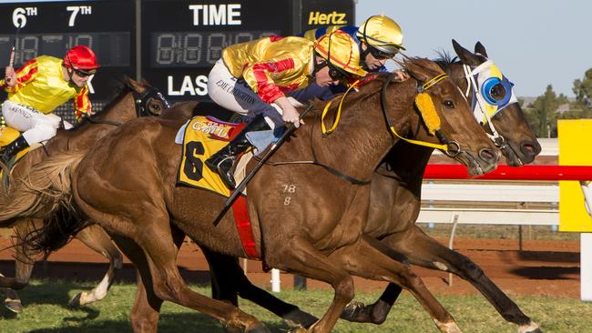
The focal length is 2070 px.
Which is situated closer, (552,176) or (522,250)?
(552,176)

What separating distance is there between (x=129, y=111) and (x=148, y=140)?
187 inches

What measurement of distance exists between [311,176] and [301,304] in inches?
195

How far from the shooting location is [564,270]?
1814cm

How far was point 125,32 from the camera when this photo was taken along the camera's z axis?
733 inches

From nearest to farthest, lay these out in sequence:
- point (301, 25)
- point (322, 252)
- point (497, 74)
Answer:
point (322, 252)
point (497, 74)
point (301, 25)

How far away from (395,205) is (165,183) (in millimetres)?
1364

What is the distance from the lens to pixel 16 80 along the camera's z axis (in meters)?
14.7

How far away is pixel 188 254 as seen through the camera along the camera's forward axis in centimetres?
2089

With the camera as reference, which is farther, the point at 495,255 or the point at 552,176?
the point at 495,255

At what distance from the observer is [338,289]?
877 centimetres

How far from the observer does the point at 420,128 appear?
30.0ft

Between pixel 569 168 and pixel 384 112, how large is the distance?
4492 mm

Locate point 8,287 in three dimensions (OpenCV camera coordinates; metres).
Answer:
(-1.85, 0.78, 13.35)

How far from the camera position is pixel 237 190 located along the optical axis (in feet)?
30.0

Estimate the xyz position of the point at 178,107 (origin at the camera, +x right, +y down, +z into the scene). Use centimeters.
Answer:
(-75, -37, 1316)

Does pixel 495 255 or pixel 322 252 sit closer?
pixel 322 252

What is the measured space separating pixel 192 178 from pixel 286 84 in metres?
0.63

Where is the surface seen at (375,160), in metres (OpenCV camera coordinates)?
(0.36, -0.03, 9.27)

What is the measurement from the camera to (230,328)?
9.35 m

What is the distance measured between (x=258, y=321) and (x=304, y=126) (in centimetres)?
94

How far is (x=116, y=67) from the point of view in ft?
61.3

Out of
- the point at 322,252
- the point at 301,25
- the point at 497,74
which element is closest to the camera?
the point at 322,252
